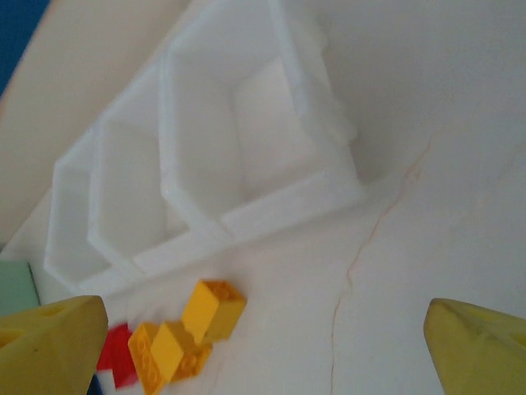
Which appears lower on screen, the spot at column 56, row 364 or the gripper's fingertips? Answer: The spot at column 56, row 364.
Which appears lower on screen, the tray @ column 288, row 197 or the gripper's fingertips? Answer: The gripper's fingertips.
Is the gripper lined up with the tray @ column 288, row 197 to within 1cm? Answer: No.
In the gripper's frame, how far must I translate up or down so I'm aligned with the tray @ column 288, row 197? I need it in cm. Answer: down 2.1
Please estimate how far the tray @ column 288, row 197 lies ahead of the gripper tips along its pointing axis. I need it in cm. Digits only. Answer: 11.5
